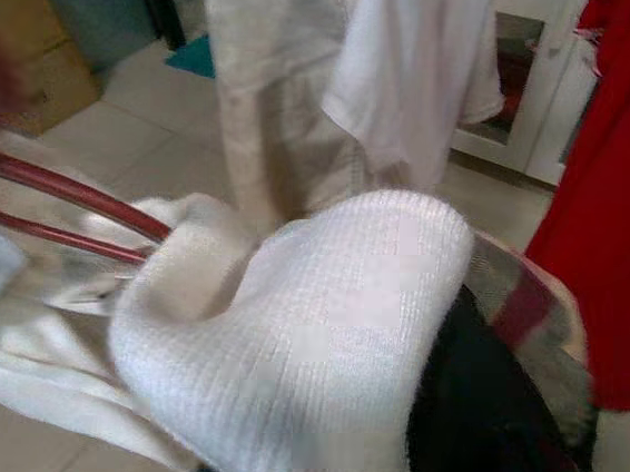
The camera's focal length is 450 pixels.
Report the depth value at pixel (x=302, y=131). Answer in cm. 50.3 centimeters
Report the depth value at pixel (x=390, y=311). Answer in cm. 6.0 centimeters
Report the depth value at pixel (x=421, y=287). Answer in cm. 6.2 centimeters
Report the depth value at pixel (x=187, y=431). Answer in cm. 5.5 centimeters
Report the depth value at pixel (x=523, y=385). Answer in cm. 6.0 centimeters
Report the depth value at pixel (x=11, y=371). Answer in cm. 15.4 centimeters
